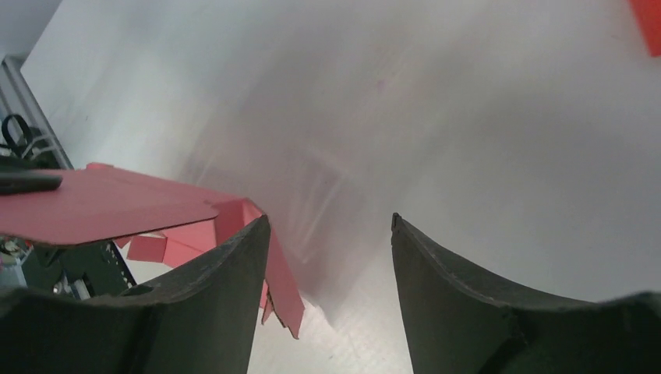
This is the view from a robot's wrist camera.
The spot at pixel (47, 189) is 12.6 centimeters above the table.
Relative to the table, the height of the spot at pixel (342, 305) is 0.0 centimeters.
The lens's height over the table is 20.2 centimeters.
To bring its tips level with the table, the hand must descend 6.8 centimeters.
